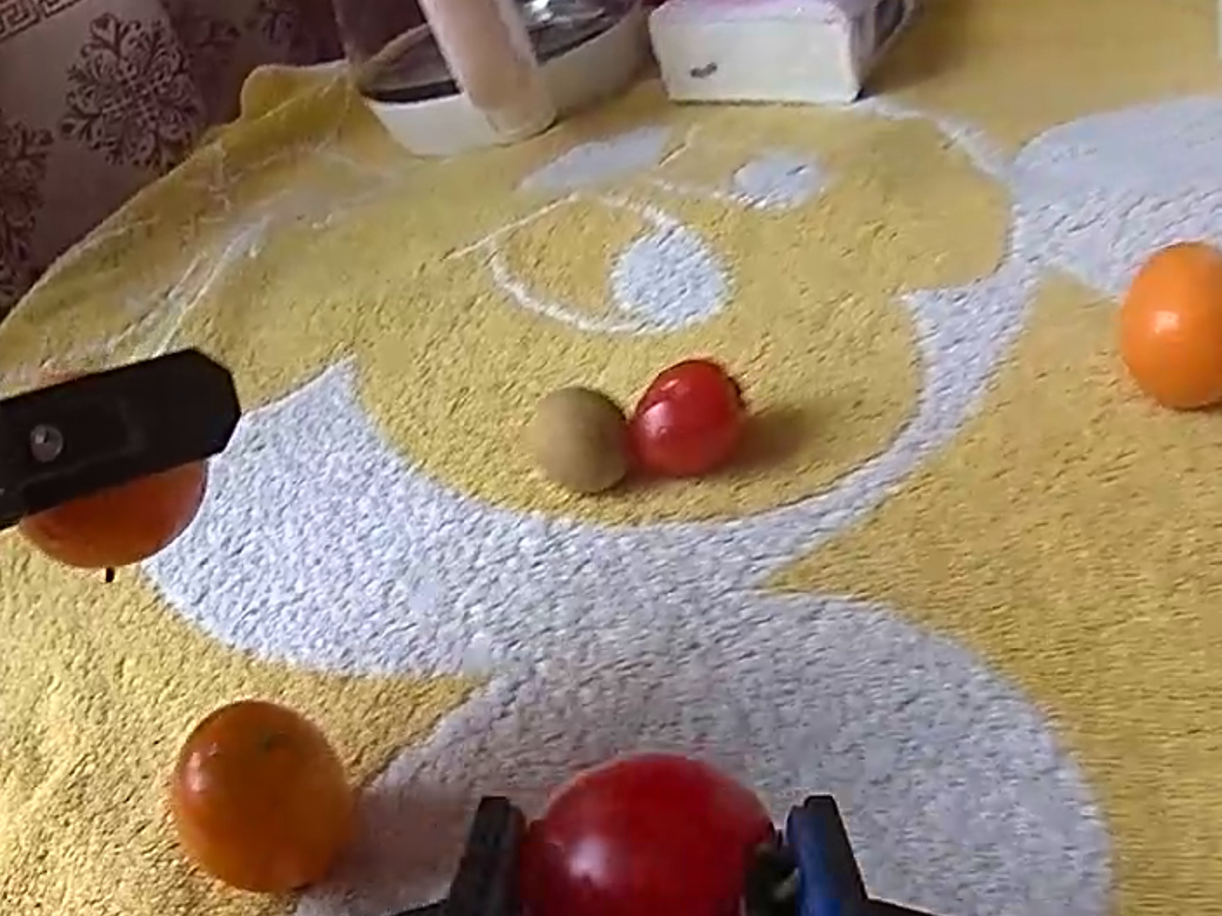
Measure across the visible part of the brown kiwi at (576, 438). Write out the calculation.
True size ~ 2.7 cm
Edge pixels: (569, 389), (584, 495)
Size in the image = sqrt((584 - 569)**2 + (495 - 389)**2) = 107 px
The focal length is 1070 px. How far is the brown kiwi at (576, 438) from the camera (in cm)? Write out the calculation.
Distance = focal length * true size / size in the image = 1070 * 2.7 / 107 = 27.0 cm
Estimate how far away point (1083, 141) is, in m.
0.348
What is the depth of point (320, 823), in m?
0.196
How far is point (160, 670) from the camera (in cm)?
27.1
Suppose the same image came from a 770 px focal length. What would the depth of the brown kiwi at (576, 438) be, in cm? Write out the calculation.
Distance = focal length * true size / size in the image = 770 * 2.7 / 107 = 19.4 cm
